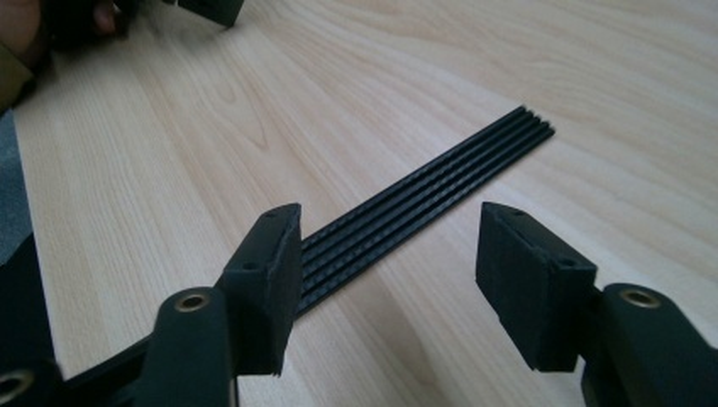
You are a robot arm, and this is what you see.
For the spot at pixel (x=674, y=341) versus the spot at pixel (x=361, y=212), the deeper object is the spot at pixel (x=361, y=212).
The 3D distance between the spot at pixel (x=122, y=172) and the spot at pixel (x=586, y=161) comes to 241 millimeters.
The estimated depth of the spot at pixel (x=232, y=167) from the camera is 197 millimeters.
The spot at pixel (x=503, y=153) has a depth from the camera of 174 millimeters.
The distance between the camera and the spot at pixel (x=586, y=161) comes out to 169 millimeters.
